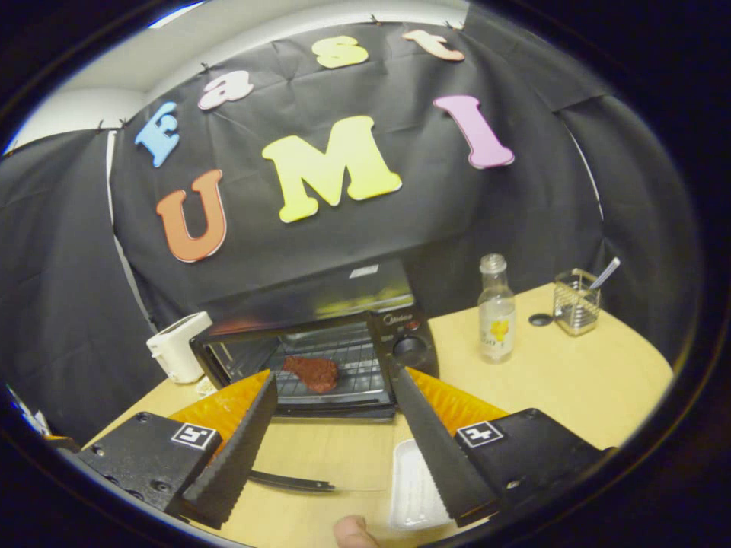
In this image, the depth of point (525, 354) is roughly 35 cm.
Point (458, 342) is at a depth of 47 cm.
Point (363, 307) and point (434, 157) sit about 56 cm from each other.
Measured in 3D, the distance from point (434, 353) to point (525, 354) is 23 cm.
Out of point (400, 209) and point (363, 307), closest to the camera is point (363, 307).
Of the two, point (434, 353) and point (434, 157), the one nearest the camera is point (434, 353).
